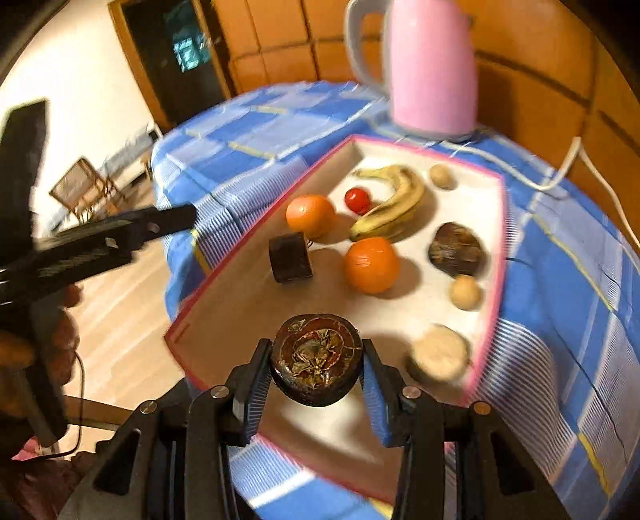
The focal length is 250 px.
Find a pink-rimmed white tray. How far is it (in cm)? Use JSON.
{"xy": [239, 306], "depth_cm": 18.7}
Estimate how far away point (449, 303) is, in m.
0.16
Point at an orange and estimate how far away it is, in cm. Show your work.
Location: (372, 264)
Edges: (362, 240), (381, 292)
Size in pixels = sqrt((381 - 362)^2 + (292 - 240)^2) = 55 px
True size: about 3.6 cm
Depth = focal length * true size / size in pixels = 250 * 3.6 / 55 = 16.4 cm
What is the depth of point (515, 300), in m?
0.14
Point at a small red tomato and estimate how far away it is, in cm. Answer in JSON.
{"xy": [356, 199], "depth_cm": 20.6}
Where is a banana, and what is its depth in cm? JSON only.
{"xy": [387, 219], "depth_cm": 18.0}
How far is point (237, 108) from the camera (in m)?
0.58
